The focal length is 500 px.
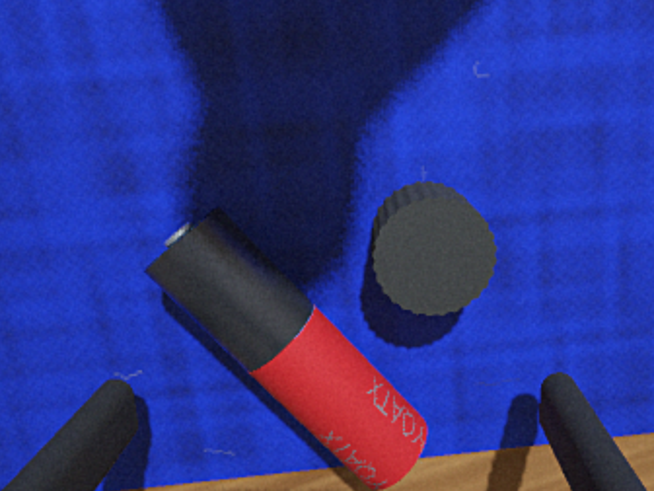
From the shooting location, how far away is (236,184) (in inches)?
4.20

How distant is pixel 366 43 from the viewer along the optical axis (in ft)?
0.315

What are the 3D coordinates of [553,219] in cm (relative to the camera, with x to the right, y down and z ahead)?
(5.0, -0.6, 10.4)

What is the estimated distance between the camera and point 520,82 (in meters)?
0.096

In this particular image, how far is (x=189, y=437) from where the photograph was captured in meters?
0.126

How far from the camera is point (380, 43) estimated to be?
3.77 inches

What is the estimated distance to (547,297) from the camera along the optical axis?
0.361 feet

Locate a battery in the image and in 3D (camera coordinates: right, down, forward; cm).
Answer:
(290,347), at (-0.6, 1.9, 9.8)

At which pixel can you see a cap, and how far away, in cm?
(431, 248), 9.2 cm

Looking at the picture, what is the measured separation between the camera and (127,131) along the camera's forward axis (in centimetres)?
10.5

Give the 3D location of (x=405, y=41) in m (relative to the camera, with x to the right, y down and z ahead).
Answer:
(0.016, -0.041, 0.095)

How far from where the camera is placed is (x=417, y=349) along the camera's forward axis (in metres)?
0.116
